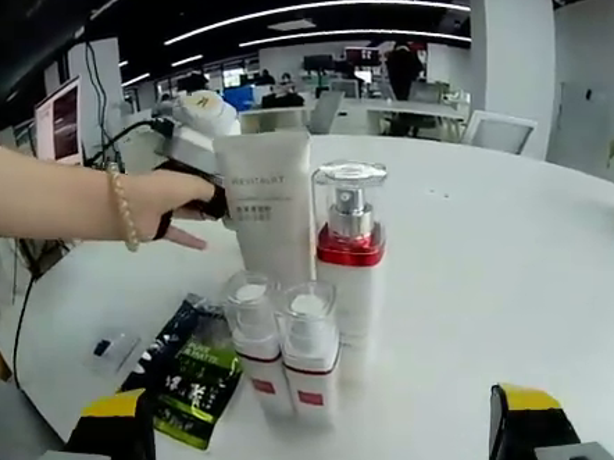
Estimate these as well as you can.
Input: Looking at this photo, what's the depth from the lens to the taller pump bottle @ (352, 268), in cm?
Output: 16 cm.
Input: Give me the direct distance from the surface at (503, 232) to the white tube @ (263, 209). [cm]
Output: 41 cm.
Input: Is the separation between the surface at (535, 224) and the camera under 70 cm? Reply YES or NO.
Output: YES.
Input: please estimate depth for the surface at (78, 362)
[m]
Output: 0.24 m.
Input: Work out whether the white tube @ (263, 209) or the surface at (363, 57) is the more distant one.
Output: The surface at (363, 57).
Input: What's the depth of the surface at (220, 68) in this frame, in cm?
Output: 527 cm.
